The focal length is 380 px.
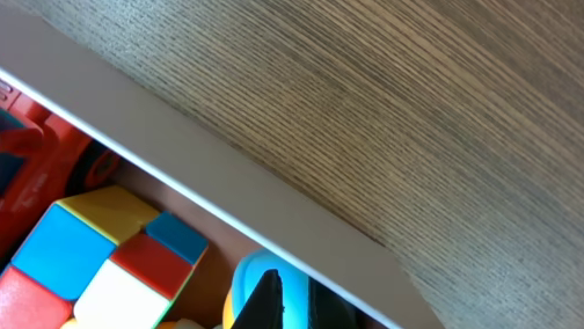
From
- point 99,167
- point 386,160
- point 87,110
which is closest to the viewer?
point 87,110

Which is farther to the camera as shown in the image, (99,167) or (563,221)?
(563,221)

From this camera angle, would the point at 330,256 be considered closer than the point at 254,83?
Yes

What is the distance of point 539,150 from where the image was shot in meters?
0.171

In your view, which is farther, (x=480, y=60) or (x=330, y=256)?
(x=480, y=60)

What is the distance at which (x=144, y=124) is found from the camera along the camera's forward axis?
0.341 ft

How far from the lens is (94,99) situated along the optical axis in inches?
3.76

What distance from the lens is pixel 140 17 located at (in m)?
0.161

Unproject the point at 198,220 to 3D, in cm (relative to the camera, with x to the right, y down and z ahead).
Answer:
(-4.2, 2.5, 17.1)

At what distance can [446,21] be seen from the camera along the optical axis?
0.163m

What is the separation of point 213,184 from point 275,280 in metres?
0.027

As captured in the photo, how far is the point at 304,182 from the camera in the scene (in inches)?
6.72

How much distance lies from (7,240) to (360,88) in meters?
0.147

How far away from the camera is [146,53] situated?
163 mm

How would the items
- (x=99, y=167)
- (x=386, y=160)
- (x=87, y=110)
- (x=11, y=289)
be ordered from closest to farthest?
(x=87, y=110)
(x=11, y=289)
(x=99, y=167)
(x=386, y=160)

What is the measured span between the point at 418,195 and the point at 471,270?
45 millimetres

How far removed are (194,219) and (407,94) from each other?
11.1 centimetres

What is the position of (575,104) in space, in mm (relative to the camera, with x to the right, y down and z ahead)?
(130, -27, 168)

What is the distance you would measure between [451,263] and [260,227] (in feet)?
0.420

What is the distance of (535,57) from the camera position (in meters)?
0.165

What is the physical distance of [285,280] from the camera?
0.127 m

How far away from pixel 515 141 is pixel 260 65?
12.1 cm

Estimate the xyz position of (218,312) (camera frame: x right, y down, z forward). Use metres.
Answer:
(-0.034, 0.068, 0.177)
